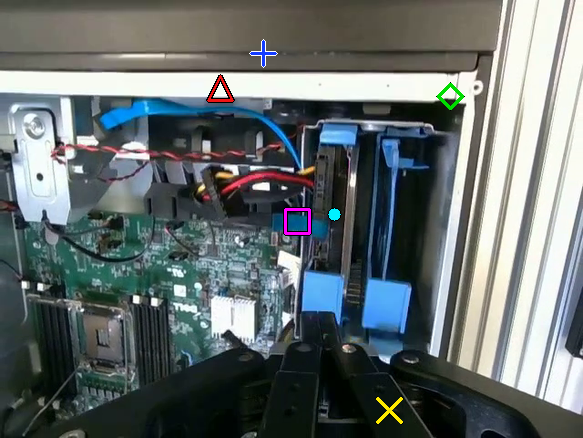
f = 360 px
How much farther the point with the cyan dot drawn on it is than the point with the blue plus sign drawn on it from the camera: 1.1 inches.
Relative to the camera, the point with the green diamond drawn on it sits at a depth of 5.6 inches.
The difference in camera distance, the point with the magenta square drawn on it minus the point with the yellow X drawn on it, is 3.6 inches.
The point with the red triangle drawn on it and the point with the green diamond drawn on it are 3.8 inches apart.
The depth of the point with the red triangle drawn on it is 6.3 inches.
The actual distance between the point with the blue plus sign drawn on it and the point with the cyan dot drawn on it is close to 3.2 inches.
